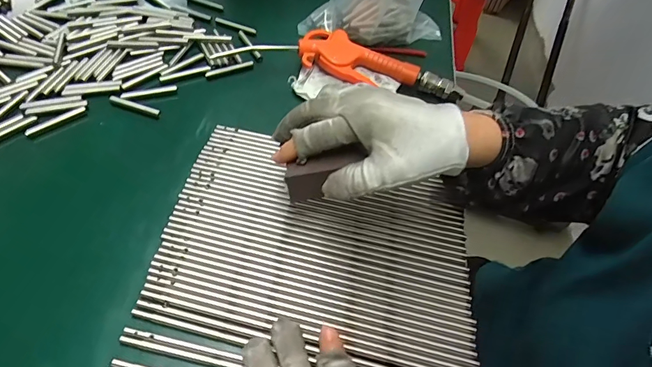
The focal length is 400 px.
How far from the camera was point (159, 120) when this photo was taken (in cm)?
40.1

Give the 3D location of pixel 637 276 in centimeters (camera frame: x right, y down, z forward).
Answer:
(16.3, 4.9, 22.8)

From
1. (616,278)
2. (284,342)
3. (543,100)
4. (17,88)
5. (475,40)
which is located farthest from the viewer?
(475,40)

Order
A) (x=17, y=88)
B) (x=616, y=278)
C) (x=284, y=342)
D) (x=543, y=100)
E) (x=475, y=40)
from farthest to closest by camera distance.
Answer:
(x=475, y=40)
(x=543, y=100)
(x=17, y=88)
(x=284, y=342)
(x=616, y=278)

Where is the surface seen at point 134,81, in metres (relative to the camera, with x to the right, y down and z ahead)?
(-0.213, -0.112, 0.422)

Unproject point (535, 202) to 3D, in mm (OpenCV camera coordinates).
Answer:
(170, 15, 343)

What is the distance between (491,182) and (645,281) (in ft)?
0.363

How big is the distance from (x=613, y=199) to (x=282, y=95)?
1.009 ft

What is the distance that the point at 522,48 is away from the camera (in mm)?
2047

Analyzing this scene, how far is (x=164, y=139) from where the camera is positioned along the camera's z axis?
1.291ft

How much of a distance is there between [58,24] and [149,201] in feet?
0.970

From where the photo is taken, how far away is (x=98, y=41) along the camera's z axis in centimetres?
44.4

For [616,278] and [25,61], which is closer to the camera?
[616,278]

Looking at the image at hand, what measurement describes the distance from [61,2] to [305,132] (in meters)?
0.450

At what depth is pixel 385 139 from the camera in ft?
0.882

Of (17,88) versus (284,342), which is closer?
(284,342)

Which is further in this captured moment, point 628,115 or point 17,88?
point 17,88

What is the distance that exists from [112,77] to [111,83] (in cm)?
1.4

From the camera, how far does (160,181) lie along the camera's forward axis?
1.190 ft

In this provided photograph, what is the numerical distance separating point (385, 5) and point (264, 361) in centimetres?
43.0

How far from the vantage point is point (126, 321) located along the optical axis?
0.926ft

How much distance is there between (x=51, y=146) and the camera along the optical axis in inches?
14.56

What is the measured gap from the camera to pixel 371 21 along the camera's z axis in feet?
1.603
